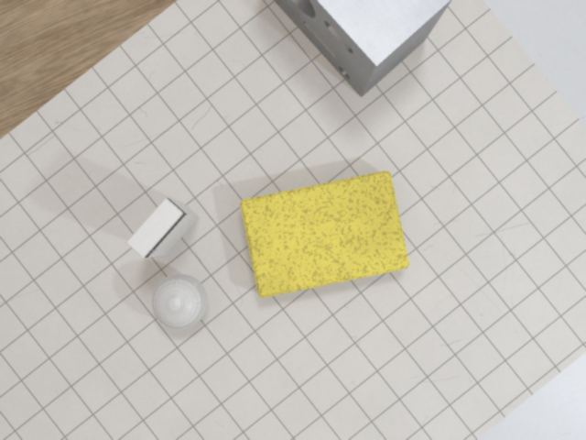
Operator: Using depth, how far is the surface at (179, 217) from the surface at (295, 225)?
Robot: 3.5 inches
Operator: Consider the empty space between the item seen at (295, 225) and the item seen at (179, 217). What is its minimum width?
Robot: 1.3 inches
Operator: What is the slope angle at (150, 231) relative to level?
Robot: 0 deg
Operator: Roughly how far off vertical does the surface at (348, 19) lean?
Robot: 90 deg
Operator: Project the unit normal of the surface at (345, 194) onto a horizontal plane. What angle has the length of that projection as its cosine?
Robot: 90 deg
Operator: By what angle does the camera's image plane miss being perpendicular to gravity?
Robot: 1 deg
